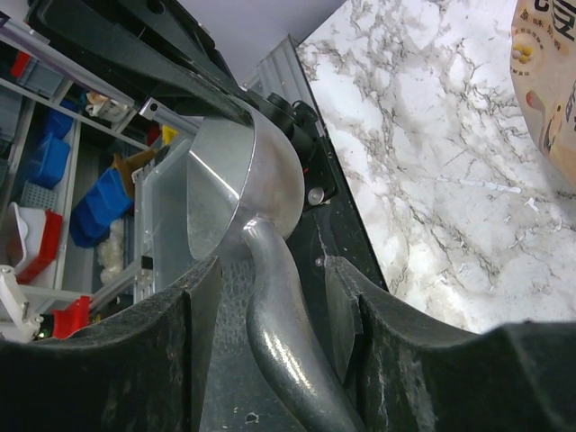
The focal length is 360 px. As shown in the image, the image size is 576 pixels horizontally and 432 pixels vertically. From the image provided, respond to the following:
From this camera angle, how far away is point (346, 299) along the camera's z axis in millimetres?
100

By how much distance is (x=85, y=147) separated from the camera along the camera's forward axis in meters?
2.57

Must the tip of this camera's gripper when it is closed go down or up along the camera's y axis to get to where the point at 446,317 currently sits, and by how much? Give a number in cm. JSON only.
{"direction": "down", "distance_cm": 8.8}

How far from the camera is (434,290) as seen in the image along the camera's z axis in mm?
391

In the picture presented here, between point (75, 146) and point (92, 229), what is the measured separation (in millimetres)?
536

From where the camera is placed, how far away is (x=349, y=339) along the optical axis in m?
0.10

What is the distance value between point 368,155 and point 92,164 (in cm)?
258.8

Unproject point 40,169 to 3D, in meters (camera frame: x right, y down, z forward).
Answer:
(-1.414, -0.272, 1.984)

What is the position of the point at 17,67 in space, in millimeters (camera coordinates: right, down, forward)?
(-1441, -797, 1855)

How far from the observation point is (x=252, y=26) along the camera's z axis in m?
0.68

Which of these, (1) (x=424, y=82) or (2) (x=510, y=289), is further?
(1) (x=424, y=82)

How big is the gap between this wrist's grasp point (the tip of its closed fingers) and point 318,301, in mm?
351

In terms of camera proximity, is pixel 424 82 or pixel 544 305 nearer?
pixel 544 305

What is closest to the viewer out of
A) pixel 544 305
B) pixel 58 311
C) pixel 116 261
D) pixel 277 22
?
pixel 544 305

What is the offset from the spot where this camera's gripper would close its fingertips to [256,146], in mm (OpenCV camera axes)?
(-7, -49, 5)

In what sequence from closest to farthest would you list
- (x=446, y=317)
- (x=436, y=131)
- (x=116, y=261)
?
(x=446, y=317) < (x=436, y=131) < (x=116, y=261)

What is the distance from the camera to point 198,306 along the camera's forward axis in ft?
0.35

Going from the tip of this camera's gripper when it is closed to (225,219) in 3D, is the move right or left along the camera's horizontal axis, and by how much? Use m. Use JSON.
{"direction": "left", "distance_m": 0.032}

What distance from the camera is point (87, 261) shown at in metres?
2.19

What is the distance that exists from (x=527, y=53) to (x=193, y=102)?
0.26 m

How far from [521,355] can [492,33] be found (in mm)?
515

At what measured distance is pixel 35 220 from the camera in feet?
5.88

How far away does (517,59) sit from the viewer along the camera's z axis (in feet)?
0.94

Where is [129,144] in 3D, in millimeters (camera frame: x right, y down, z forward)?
(-1157, -527, 2540)

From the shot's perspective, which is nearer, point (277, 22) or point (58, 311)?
point (277, 22)

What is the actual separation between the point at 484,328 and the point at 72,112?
8.193ft

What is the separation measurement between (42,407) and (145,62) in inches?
8.05
